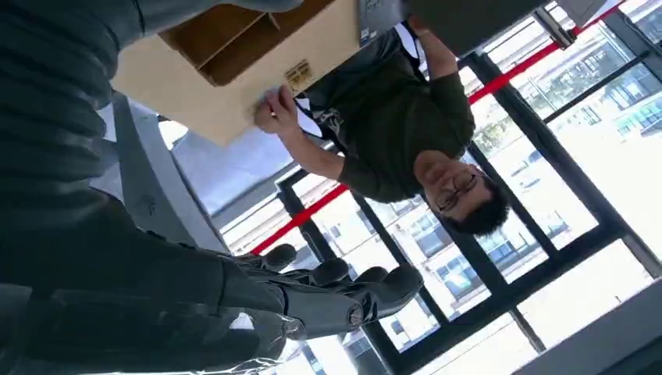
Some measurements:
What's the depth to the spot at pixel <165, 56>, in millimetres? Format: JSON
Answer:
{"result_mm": 471}
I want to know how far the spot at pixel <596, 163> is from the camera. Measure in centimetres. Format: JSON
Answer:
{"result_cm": 305.7}
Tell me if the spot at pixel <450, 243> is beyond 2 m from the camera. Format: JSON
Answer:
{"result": true}
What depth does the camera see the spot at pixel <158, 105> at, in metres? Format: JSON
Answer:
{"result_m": 0.548}
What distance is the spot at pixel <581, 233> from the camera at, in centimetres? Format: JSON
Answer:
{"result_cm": 302.1}
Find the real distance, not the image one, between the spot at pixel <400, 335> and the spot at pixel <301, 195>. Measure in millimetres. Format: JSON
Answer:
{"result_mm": 1706}
